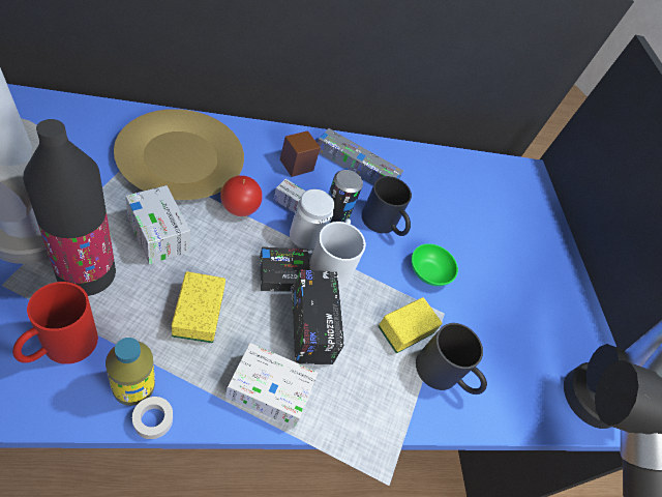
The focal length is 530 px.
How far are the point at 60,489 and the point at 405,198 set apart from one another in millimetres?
1098

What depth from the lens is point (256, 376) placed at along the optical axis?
2.540 feet

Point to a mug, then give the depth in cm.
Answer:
[384, 212], 100.0 cm

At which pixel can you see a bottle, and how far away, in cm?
[70, 209], 66.6 cm

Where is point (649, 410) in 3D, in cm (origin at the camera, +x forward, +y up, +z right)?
(62.5, -19.1, 37.5)

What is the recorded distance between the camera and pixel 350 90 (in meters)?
1.23

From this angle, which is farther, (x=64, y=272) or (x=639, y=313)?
(x=639, y=313)

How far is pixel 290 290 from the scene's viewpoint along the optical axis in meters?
0.92

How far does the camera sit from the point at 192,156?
3.426ft

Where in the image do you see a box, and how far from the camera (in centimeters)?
(281, 267), 91.4 centimeters

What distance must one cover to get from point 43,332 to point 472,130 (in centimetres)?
107.2

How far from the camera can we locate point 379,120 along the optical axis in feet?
4.29

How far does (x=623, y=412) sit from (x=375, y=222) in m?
0.53

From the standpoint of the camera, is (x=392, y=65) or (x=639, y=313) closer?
(x=639, y=313)

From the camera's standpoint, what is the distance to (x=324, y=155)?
113.4 cm

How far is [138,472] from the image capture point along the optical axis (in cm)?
136.3

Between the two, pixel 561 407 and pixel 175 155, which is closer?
pixel 561 407

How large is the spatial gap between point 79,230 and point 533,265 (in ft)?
2.79

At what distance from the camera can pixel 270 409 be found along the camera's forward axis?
0.77 meters

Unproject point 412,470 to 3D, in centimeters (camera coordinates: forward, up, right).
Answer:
(153.0, -64.1, 23.5)
